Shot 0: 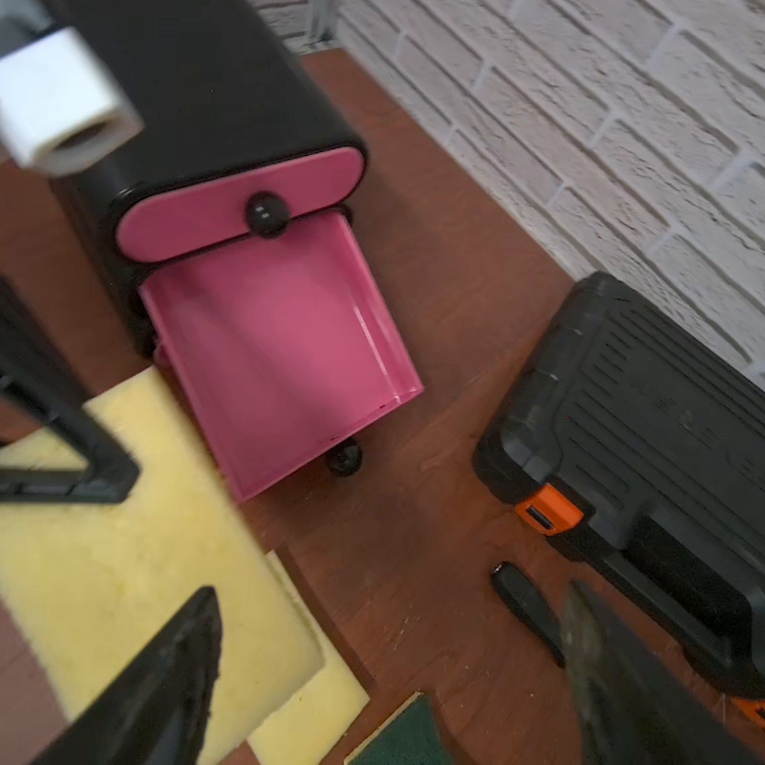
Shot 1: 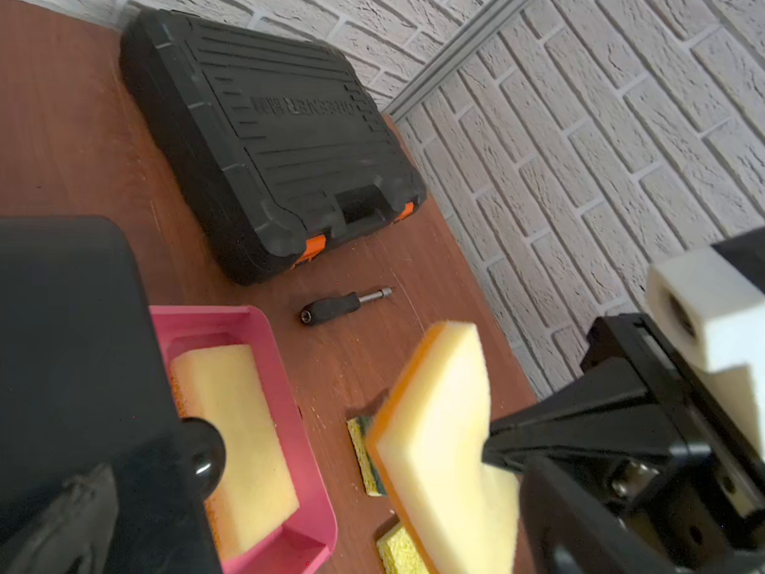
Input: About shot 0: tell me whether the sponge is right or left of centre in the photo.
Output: left
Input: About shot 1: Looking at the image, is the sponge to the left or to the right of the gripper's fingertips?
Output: left
